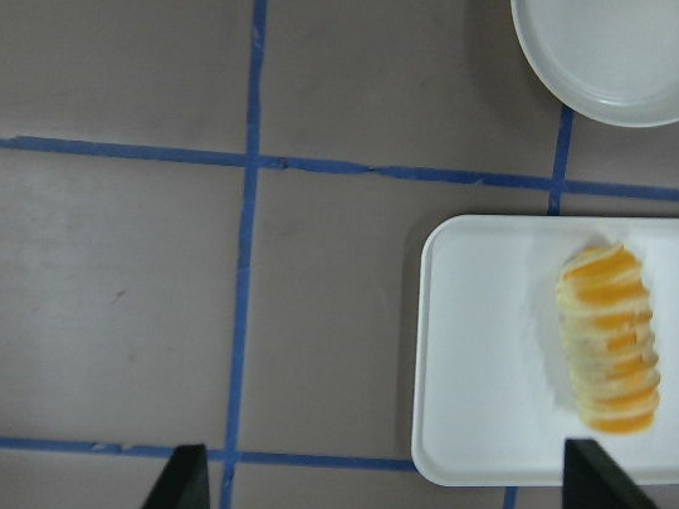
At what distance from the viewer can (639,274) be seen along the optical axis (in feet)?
1.45

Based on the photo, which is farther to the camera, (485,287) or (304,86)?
(485,287)

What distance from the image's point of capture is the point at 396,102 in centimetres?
43.9

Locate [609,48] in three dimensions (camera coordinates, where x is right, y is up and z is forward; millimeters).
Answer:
(202, 155, 435)

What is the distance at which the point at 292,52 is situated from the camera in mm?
429

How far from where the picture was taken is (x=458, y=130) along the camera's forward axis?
44.4 cm

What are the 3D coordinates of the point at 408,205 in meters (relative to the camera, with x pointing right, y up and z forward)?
(0.053, 0.038, 0.453)

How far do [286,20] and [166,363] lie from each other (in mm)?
279

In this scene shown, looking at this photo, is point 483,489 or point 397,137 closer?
point 397,137

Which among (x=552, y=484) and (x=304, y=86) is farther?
(x=552, y=484)

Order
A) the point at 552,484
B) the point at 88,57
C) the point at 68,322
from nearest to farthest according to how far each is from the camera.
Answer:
the point at 88,57 < the point at 68,322 < the point at 552,484

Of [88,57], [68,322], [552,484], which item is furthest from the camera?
[552,484]

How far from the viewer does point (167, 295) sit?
457 mm

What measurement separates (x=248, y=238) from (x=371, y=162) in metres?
0.11

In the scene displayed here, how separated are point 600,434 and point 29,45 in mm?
541

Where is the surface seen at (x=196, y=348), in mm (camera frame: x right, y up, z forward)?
(-113, -75, 466)

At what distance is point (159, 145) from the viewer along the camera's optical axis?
1.432 ft

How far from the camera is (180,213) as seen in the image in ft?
1.46

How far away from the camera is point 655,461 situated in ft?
1.64

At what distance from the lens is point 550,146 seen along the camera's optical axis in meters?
0.45

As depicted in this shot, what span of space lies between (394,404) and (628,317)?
0.19 metres

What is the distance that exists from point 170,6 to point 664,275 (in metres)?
0.43

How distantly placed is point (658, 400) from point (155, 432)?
1.294ft
